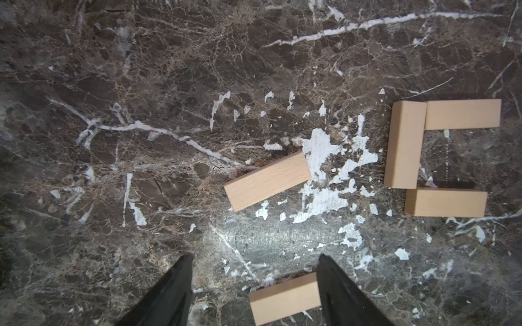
Depth aside, aligning with the block at (408,112) needs a move of 6.5 in right and 1.8 in up.
The TCP must translate sideways to align with the plank at (428,201), by 7.8 in right.
In the pointing direction, the distance still to close between the jaws and the plank at (428,201) is 4.1 in.
